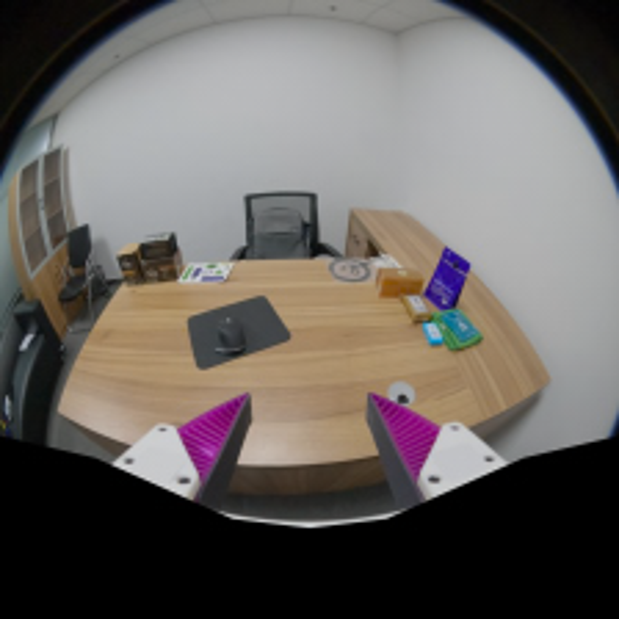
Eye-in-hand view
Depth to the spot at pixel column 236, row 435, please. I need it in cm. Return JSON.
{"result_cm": 11.7}

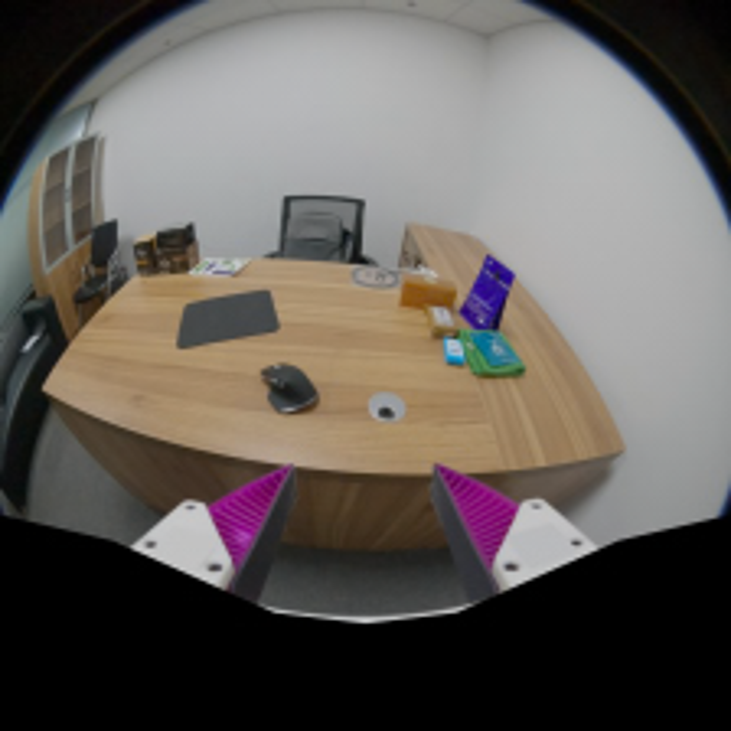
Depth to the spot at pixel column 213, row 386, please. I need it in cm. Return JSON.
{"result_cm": 49.2}

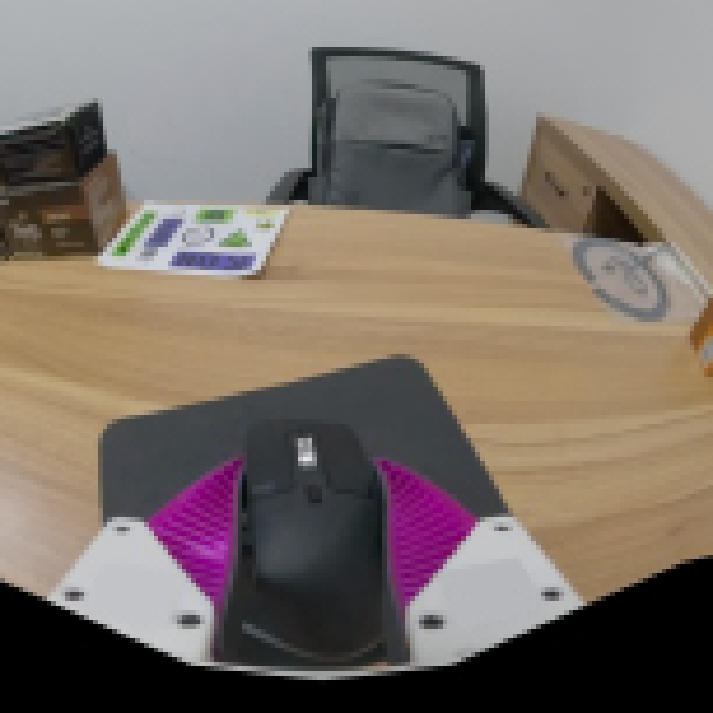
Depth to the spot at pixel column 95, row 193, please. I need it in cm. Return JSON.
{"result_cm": 35.6}

